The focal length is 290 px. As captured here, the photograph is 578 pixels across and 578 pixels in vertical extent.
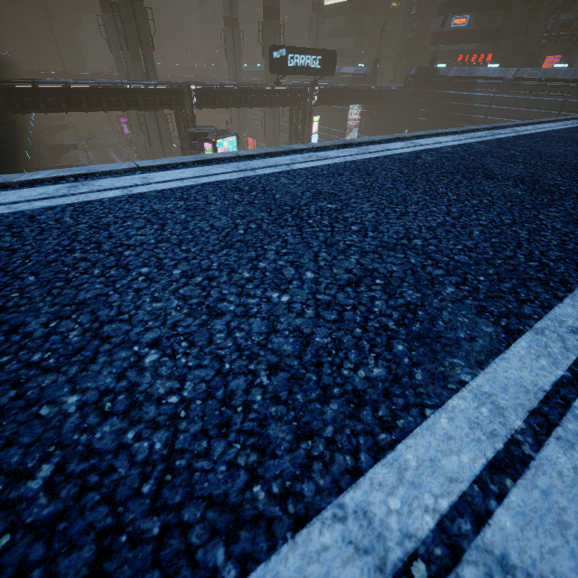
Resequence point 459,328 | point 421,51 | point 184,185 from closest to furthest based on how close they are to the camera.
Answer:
point 459,328 → point 184,185 → point 421,51

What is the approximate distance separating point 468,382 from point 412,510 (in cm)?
53

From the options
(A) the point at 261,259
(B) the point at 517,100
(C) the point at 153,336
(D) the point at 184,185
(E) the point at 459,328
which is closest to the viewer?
(C) the point at 153,336

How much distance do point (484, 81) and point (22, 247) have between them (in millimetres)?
40756

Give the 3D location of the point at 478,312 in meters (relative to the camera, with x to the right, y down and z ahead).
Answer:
(0.92, 0.12, 1.40)

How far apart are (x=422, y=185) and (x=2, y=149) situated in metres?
19.7

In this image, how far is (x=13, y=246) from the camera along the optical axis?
1788 millimetres

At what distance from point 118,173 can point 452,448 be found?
3.70 metres

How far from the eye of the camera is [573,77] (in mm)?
24453

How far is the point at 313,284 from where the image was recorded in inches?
61.3

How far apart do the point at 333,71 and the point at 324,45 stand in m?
38.7

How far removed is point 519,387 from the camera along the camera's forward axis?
107 cm

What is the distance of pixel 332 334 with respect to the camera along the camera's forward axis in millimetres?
1257

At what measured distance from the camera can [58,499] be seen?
0.75 meters

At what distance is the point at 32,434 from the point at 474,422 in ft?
4.58

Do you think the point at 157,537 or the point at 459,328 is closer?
the point at 157,537

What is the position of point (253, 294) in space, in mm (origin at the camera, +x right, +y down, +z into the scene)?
(-181, 30, 1465)

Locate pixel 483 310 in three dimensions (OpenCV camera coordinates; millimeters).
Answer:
(956, 104, 1420)

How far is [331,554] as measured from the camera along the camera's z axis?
0.68 meters

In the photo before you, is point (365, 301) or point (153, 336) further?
point (365, 301)

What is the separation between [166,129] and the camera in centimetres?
3431

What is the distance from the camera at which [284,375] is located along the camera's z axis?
3.54 feet
